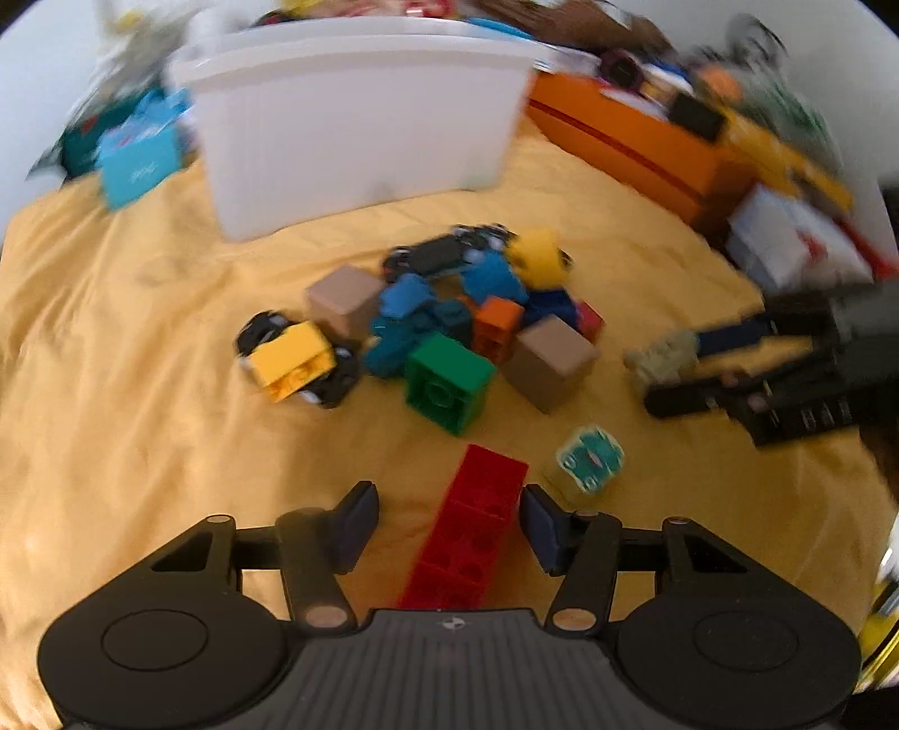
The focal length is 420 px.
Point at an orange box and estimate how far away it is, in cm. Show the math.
Location: (498, 320)
Opposite edges: (473, 323), (513, 336)
Span in the image = √((513 - 473)² + (336 - 323)²) = 42 px
Actual span ≈ 2.0 cm
Depth = focal length × actual span / span in the image = 420 × 2.0 / 42 = 20.0 cm
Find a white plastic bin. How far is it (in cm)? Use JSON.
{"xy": [319, 117], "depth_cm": 21.2}
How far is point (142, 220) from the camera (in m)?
0.257
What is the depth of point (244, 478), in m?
0.157
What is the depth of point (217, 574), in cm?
6.6
